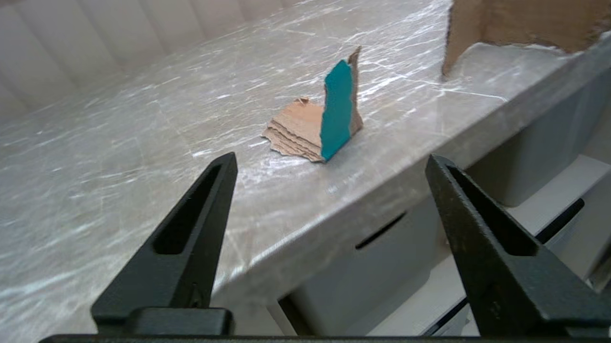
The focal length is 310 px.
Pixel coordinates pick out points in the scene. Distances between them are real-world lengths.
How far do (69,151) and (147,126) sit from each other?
0.292 feet

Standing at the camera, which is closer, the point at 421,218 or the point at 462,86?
the point at 462,86

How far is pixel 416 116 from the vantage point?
210mm

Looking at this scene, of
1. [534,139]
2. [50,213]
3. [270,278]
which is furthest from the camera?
[534,139]

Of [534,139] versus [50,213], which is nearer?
[50,213]

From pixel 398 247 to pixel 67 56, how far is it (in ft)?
1.695

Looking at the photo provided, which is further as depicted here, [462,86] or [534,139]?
[534,139]

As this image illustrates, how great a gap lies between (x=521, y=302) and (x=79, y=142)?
404 millimetres

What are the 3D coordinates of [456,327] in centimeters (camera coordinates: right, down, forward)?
(30.4, 30.8, 61.6)

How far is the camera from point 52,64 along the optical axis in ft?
1.371

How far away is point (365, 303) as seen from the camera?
1.378 ft

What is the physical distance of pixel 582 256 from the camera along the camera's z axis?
78.3 cm

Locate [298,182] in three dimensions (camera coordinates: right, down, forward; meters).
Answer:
(-0.005, 0.004, 0.187)

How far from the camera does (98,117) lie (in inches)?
14.82

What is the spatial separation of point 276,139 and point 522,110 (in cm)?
17.5

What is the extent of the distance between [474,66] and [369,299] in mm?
316

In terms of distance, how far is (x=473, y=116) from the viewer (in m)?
0.193

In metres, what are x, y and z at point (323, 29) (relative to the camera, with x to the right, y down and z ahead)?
(0.025, -0.203, 0.429)

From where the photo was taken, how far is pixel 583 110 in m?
0.533

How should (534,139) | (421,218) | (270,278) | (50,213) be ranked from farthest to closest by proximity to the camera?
(534,139), (421,218), (50,213), (270,278)

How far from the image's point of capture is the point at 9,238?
0.723 ft

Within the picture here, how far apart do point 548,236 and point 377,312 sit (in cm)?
47.1

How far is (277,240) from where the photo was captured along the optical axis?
154 millimetres
